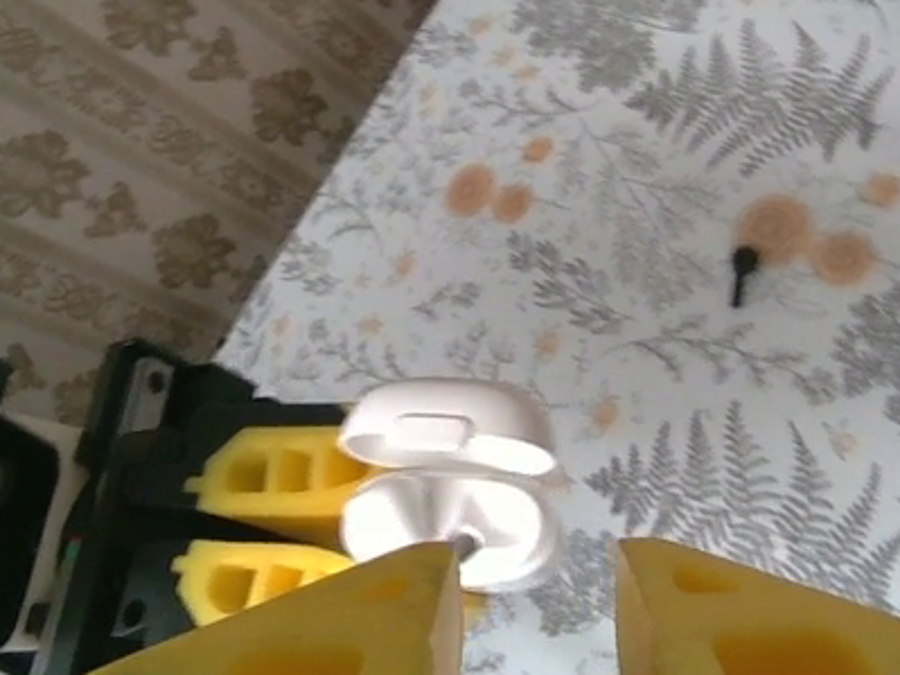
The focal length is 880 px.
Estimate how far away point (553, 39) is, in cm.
61.1
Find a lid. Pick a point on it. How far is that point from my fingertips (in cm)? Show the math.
Where the fingertips would meet: pixel (538, 579), depth: about 9.3 cm
Lid: pixel (413, 423), depth: about 17.6 cm
Ahead = object depth - fingertip depth = 17.6 - 9.3 = 8.3 cm
Right of the fingertips: about -2.4 cm
Down from the fingertips: about 0.0 cm
Straight-line distance = sqrt(ahead^2 + right^2 + down^2) = sqrt(8.3^2 + (-2.4)^2 + 0.0^2) = 8.6 cm
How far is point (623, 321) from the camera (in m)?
0.487
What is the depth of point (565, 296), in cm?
51.6
